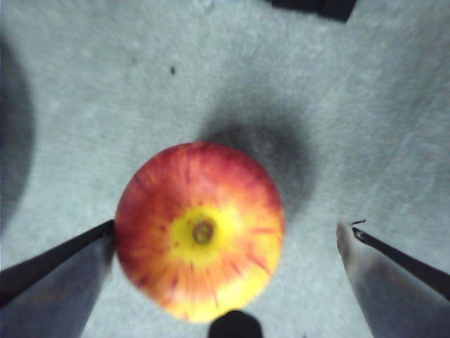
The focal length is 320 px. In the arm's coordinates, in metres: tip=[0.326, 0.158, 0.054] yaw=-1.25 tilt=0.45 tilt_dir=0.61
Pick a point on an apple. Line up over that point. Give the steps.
Apple: pixel (199, 220)
Spot straight below the gripper: (230, 229)
Error right in the image ≈ -0.010 m
Error up in the image ≈ 0.005 m
Image right, in the arm's axes = (cos(yaw), sin(yaw)) = (cos(-1.25), sin(-1.25)) = (0.315, -0.949)
Image up, in the arm's axes = (-sin(yaw), cos(yaw)) = (0.949, 0.315)
Move = error right × image right + error up × image up = -0.010 × (0.315, -0.949) + 0.005 × (0.949, 0.315) = (0.002, 0.011) m
Goal = tip + move = (0.326, 0.158) + (0.002, 0.011) = (0.328, 0.169) m
Length of the move = √(0.002² + 0.011²) = 0.011 m
Already lined up (within 0.02 m)? 0.011 < 0.02, so yes
